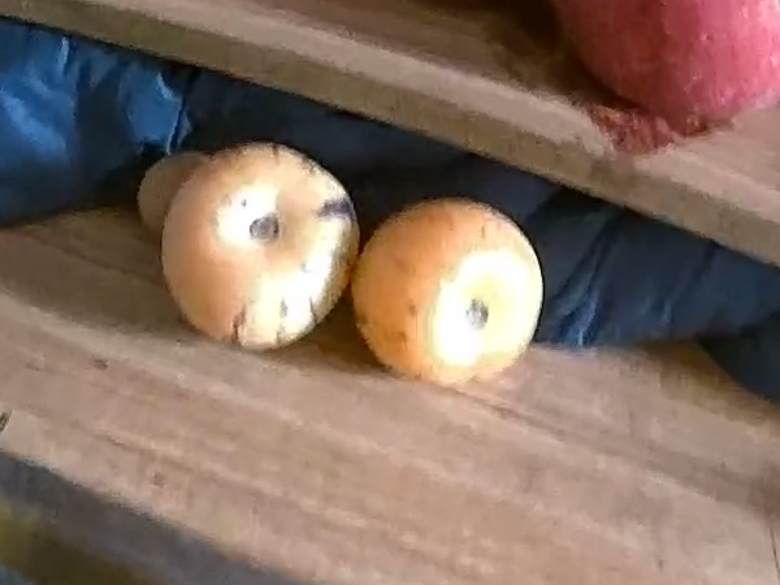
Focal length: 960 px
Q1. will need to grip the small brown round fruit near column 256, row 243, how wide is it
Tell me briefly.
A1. It's about 4.6 centimetres across.

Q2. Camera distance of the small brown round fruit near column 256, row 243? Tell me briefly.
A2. The depth is 22.2 centimetres.

